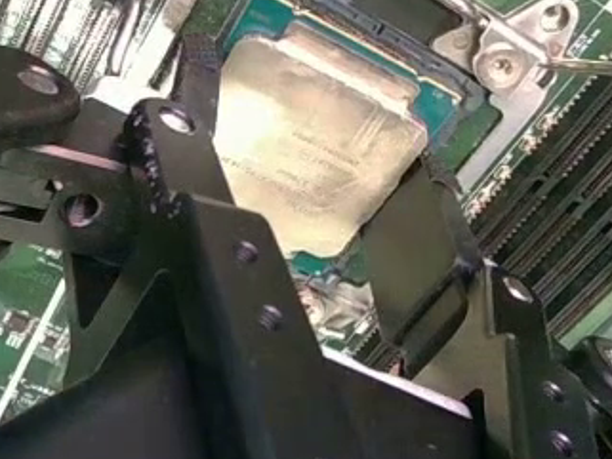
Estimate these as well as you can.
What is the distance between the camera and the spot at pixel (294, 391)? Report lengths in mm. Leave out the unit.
72
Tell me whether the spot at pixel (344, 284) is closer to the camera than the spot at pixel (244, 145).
No.
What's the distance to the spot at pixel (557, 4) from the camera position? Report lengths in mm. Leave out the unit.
145
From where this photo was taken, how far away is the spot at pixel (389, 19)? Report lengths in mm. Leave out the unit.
145
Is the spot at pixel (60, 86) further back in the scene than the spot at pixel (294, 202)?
No.
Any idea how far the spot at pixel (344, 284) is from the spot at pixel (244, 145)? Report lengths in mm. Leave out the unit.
48
